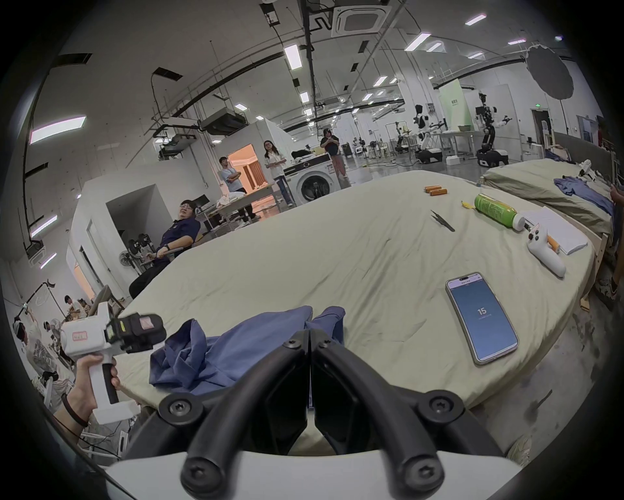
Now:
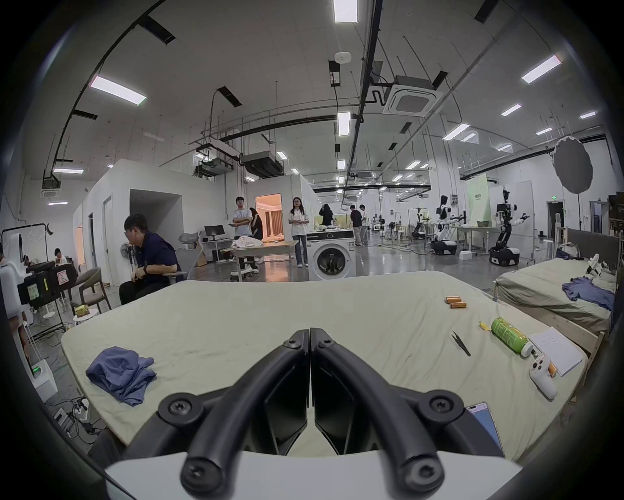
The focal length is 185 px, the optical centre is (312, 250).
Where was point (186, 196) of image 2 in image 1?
[160, 182]
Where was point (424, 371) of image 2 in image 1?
[404, 250]
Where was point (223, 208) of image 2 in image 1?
[200, 178]
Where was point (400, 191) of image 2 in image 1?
[374, 110]
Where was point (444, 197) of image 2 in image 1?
[418, 106]
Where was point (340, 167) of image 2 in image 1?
[305, 100]
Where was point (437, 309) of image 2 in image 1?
[417, 198]
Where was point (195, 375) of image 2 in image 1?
[199, 316]
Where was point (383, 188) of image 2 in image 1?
[356, 111]
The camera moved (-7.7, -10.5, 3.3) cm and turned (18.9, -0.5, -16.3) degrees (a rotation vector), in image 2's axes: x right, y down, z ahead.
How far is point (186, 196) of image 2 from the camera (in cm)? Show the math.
In image 1: (160, 182)
Lens distortion: too large to triangulate
Depth by eye ≈ 496.4 cm
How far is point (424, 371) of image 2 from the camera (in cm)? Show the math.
In image 1: (404, 250)
Lens distortion: too large to triangulate
Depth by eye ≈ 32.4 cm
